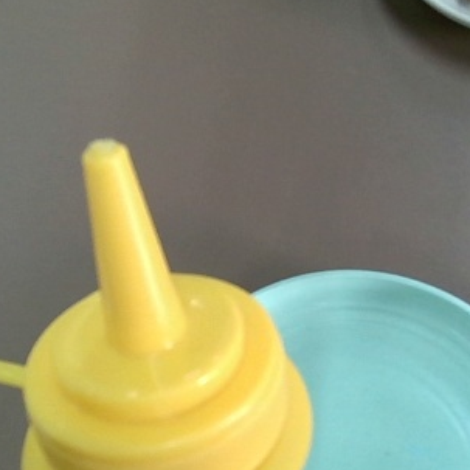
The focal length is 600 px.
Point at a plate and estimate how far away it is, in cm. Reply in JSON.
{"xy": [444, 433], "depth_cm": 27.7}
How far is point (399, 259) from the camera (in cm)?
30.9
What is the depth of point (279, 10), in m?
0.37
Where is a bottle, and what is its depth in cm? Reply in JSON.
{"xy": [168, 441], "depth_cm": 7.7}
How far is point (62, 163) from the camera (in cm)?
38.5
